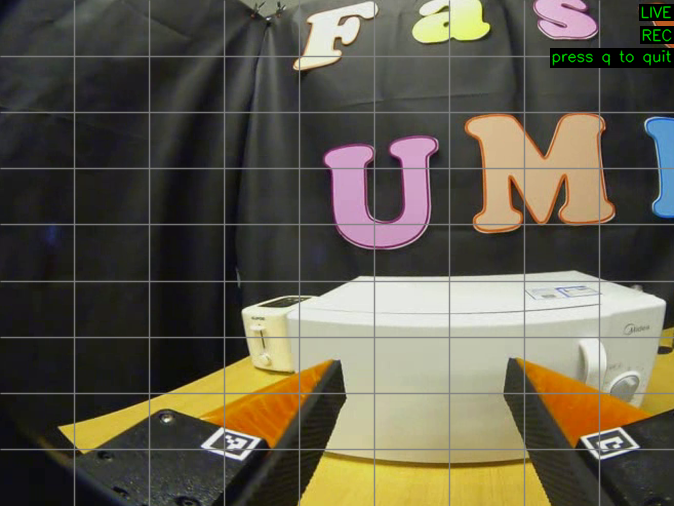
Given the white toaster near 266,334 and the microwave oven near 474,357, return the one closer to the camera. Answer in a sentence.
The closer one is the microwave oven.
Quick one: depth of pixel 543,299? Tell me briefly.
Close to 30.7 cm.
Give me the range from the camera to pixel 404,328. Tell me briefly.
Close to 28.4 cm.
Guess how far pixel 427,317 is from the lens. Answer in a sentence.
I'd say 29.0 cm.
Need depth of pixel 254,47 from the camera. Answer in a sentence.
Pixel 254,47 sits about 96.6 cm away.
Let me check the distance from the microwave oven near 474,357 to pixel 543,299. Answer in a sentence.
My estimate is 12.2 cm.
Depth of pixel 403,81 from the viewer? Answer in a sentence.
The depth is 73.6 cm.
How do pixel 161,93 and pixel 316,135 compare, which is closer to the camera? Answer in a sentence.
It looks like pixel 161,93 is nearer.
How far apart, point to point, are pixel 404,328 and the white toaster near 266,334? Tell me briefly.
Straight line: 45.5 cm.
